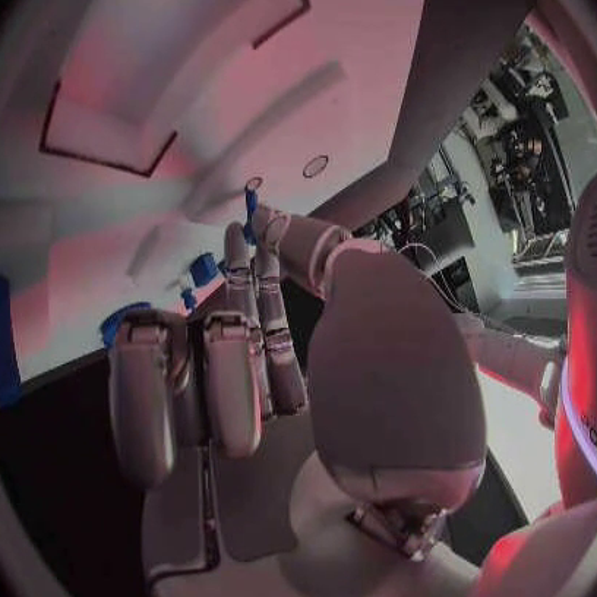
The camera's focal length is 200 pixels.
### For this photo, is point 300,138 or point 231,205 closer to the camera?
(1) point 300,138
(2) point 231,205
1

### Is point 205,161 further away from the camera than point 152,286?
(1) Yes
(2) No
2

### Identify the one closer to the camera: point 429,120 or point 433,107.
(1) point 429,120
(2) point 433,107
2

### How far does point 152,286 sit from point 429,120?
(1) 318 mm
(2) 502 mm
1

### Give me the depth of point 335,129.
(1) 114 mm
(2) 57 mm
1

